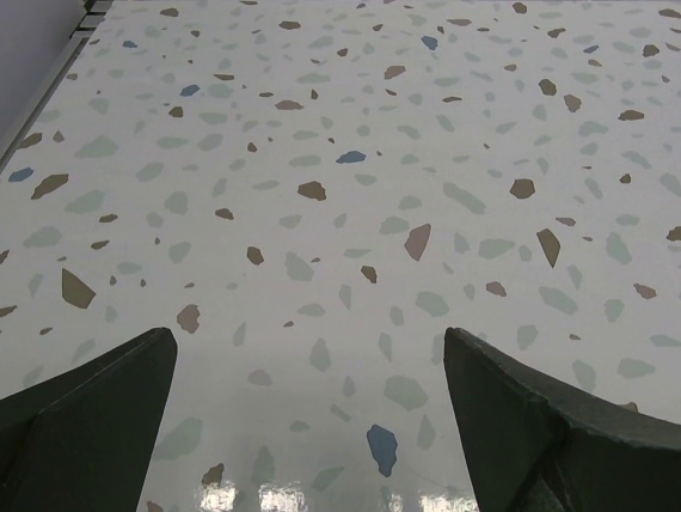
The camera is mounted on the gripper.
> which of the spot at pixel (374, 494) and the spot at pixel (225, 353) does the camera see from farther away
spot at pixel (225, 353)
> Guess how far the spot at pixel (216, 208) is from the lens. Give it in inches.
11.2
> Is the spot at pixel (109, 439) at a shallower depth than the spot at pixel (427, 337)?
yes
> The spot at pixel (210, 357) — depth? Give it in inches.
8.9
